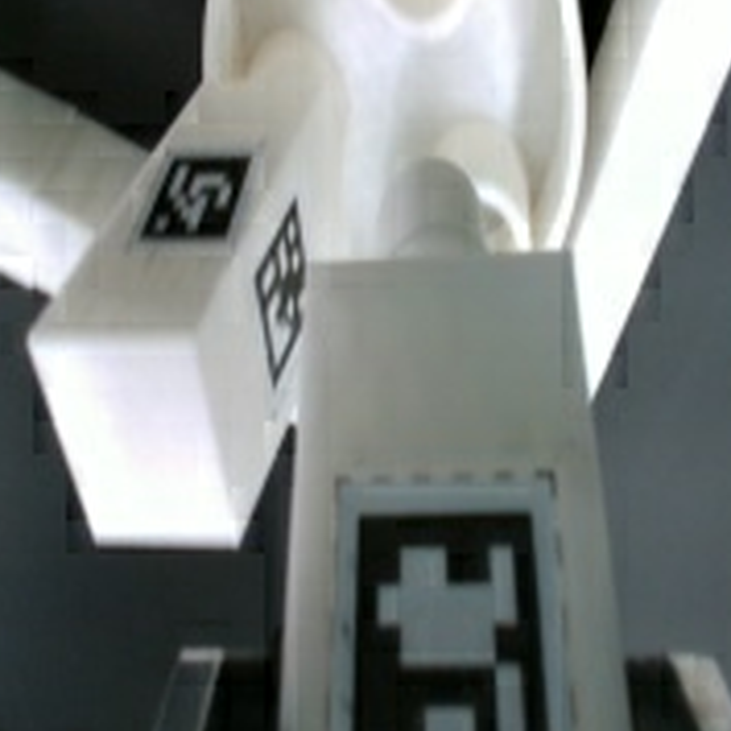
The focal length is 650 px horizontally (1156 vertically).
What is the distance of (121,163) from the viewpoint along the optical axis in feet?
0.706

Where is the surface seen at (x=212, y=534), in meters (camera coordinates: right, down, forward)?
(-0.034, 0.021, 0.150)

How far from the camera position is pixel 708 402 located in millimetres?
226

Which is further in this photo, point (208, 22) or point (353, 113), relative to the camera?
point (353, 113)

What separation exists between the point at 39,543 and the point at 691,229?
0.283 meters

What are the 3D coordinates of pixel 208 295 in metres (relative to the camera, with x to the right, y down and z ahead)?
(-0.032, -0.008, 0.135)

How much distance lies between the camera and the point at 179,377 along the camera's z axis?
0.135 m

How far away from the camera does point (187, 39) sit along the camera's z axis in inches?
8.06

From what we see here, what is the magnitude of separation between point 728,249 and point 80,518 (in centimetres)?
26.7

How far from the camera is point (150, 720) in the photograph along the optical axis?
0.352 m

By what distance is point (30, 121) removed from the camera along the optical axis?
0.698 ft

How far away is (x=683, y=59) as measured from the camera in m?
0.155

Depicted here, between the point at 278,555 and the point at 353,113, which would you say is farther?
the point at 278,555

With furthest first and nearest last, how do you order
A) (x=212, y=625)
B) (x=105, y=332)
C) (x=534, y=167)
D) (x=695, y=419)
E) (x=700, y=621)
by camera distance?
(x=212, y=625)
(x=700, y=621)
(x=695, y=419)
(x=534, y=167)
(x=105, y=332)

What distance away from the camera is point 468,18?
0.592ft

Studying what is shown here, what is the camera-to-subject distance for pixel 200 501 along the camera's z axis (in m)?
0.146

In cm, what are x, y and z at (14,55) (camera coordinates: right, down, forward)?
(-11.2, -5.6, 21.6)

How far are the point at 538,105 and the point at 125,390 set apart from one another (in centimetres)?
11.9

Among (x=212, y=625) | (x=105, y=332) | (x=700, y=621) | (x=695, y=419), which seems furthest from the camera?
(x=212, y=625)

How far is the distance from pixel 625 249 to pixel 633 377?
0.060 metres

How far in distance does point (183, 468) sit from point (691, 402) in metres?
0.177

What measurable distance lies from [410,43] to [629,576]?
15.9 centimetres

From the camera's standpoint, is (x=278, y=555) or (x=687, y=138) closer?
(x=687, y=138)
